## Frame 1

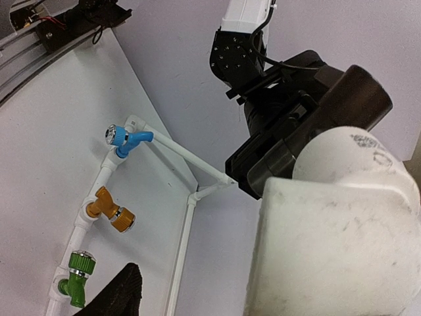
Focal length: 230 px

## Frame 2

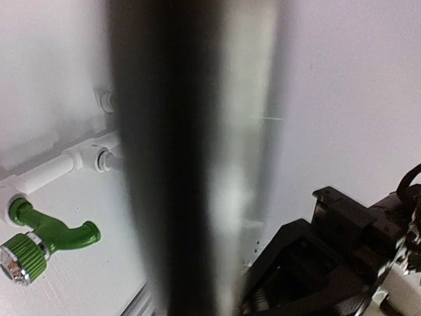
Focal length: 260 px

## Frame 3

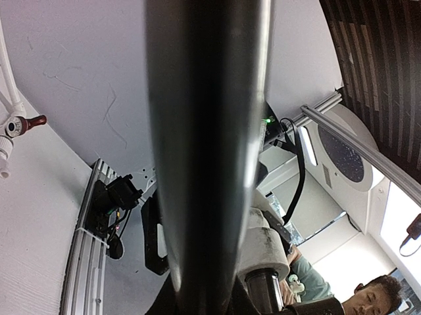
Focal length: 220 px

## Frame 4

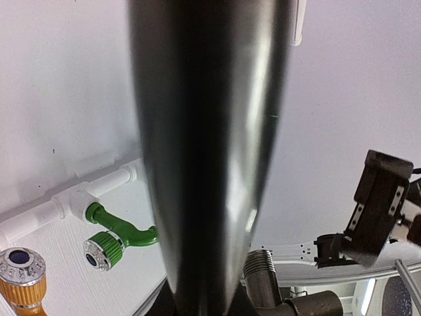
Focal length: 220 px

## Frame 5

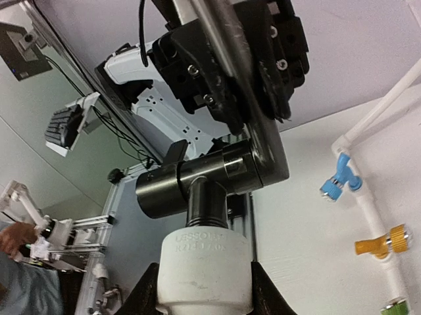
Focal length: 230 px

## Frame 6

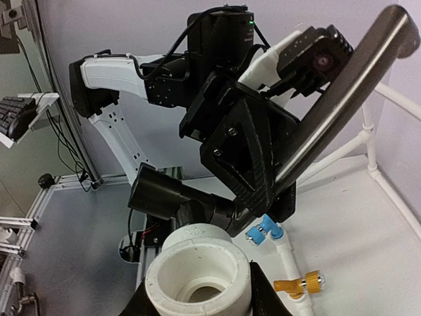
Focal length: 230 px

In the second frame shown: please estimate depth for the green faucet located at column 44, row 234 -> The green faucet located at column 44, row 234 sits 17.9 cm from the camera.
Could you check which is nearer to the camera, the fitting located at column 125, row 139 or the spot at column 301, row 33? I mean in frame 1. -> Between the fitting located at column 125, row 139 and the spot at column 301, row 33, the one closer to the camera is the fitting located at column 125, row 139.
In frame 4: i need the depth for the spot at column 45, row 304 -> The range from the camera to the spot at column 45, row 304 is 20.0 cm.
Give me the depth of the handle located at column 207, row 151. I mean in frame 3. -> The z-distance from the camera to the handle located at column 207, row 151 is 3.7 cm.
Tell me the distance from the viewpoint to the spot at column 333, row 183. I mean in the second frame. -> Relative to the camera, the spot at column 333, row 183 sits at a depth of 65.7 cm.
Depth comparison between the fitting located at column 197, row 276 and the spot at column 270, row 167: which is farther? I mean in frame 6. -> Between the fitting located at column 197, row 276 and the spot at column 270, row 167, the more distant from the lens is the spot at column 270, row 167.
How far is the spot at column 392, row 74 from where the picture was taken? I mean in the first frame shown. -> The spot at column 392, row 74 lies at roughly 50.3 cm from the camera.
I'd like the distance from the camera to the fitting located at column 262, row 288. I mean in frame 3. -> The fitting located at column 262, row 288 has a depth from the camera of 11.0 cm.
